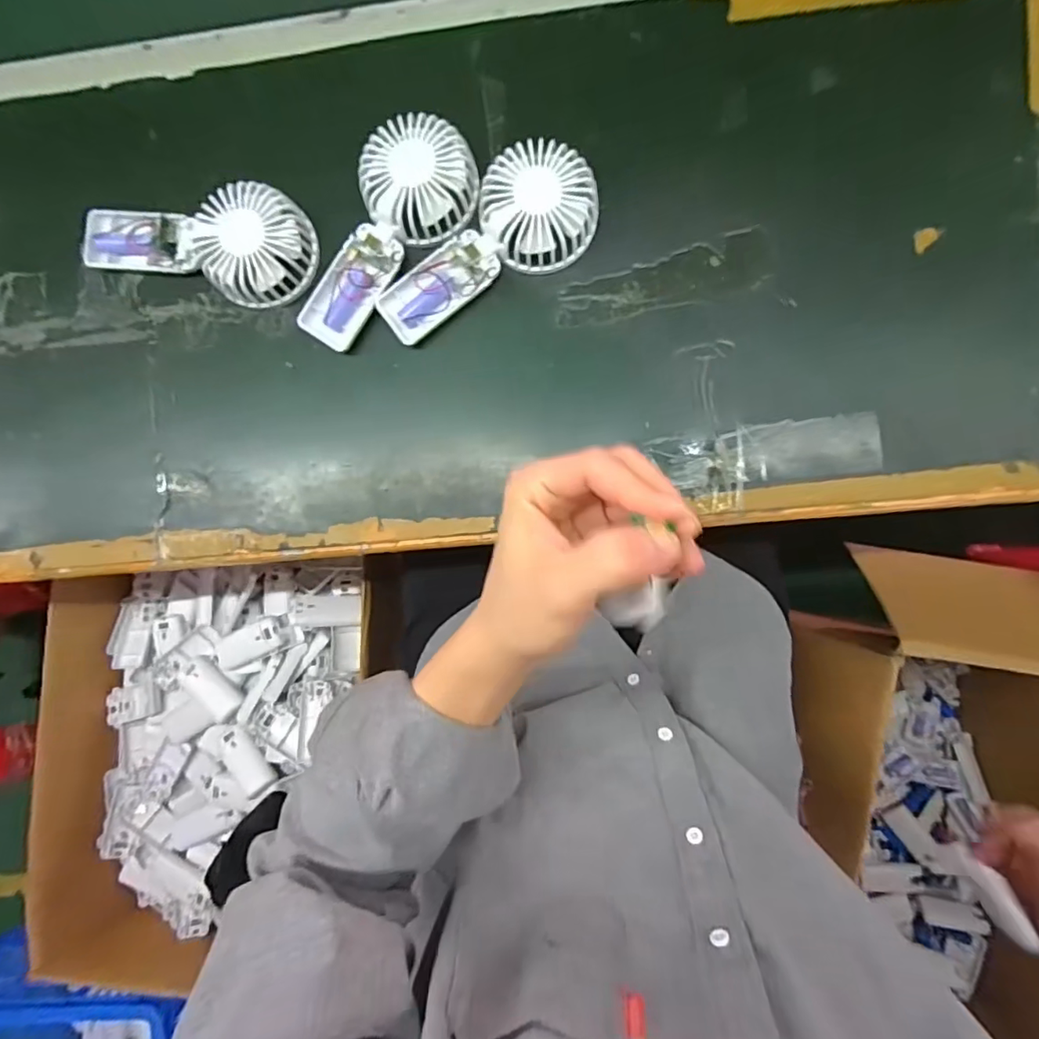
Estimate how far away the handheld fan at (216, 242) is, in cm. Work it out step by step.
Edge pixels: (91, 210), (318, 267)
True span: about 18.4 cm
Apparent span = sqrt((318 - 91)^2 + (267 - 210)^2) = 234 px
Focal length: about 540 px
Distance from the camera = focal length * true span / apparent span = 540 * 18.4 / 234 = 42.5 cm
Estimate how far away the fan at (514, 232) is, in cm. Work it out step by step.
Edge pixels: (574, 148), (408, 347)
True span: about 19.5 cm
Apparent span = sqrt((574 - 408)^2 + (347 - 148)^2) = 259 px
Distance from the camera = focal length * true span / apparent span = 540 * 19.5 / 259 = 40.7 cm
